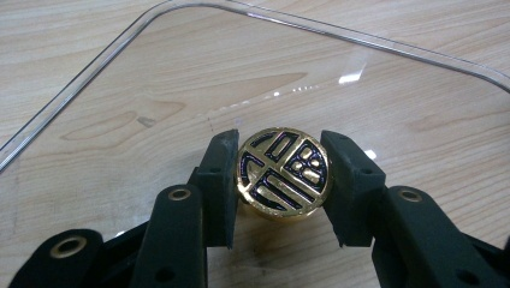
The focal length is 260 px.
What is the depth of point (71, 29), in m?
0.17
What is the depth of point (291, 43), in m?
0.17
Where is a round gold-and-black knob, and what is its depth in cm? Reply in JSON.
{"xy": [283, 172], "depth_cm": 7.6}
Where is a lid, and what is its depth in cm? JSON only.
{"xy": [390, 90], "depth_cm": 15.1}
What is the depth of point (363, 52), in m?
0.17
